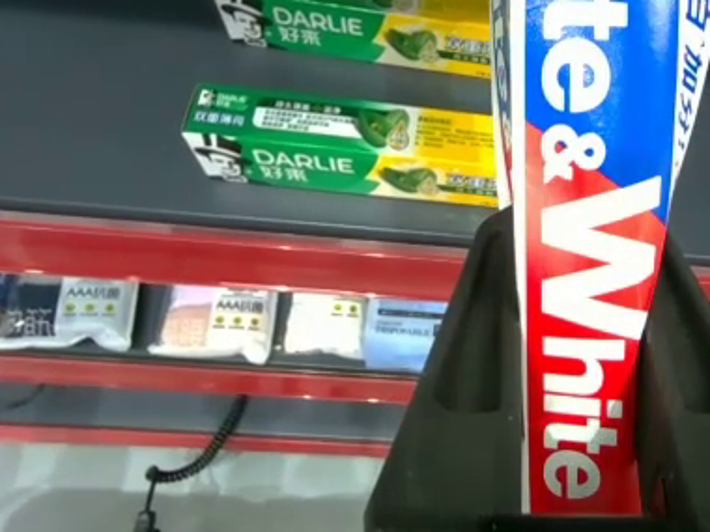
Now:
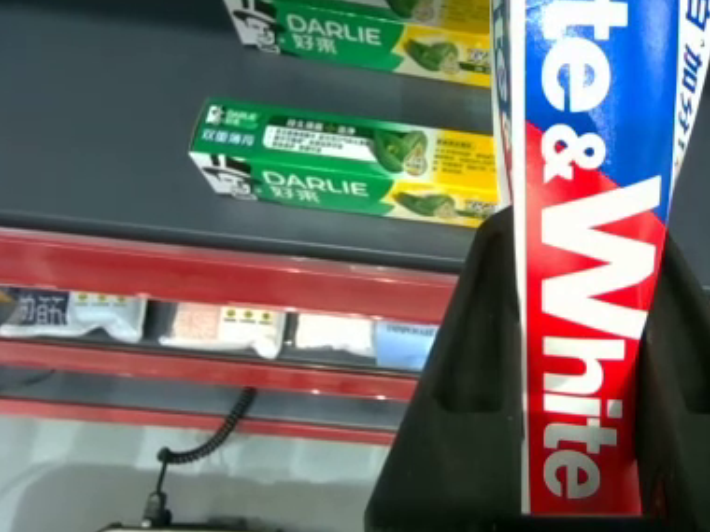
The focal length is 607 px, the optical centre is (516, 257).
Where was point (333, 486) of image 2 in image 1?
[325, 501]
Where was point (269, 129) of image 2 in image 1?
[259, 110]
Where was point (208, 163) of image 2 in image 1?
[200, 143]
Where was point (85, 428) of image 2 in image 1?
[69, 451]
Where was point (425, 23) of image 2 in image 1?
[404, 12]
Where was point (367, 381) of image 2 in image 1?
[359, 384]
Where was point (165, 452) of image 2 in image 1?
[153, 471]
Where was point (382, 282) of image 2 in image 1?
[370, 257]
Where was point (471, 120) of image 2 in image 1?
[451, 102]
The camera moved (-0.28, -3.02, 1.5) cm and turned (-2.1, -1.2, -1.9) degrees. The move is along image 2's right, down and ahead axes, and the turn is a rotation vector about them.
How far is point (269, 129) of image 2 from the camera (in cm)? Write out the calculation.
Match in image 1: (259, 110)
Lens distortion: small
Corrected for the turn = (259, 110) rotated by (2.1, 1.2, 1.9) degrees = (277, 79)
Parallax in y = 79 - 129 = -50 px
Pixels from centre = 79 - 257 = -178 px
Depth = (focal length * move down - pixels from centre * move ahead) / parallax = (607 * (-3.02) - (-178) * 1.5) / (-50) = (-1833.14 - (-267)) / (-50) = -1566.14 / (-50) = 31.3 cm
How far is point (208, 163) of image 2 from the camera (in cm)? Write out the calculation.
Match in image 1: (200, 143)
Lens distortion: small
Corrected for the turn = (200, 143) rotated by (2.1, 1.2, 1.9) degrees = (218, 111)
Parallax in y = 111 - 163 = -52 px
Pixels from centre = 111 - 257 = -146 px
Depth = (focal length * move down - pixels from centre * move ahead) / parallax = (607 * (-3.02) - (-146) * 1.5) / (-52) = (-1833.14 - (-219)) / (-52) = -1614.14 / (-52) = 31.0 cm
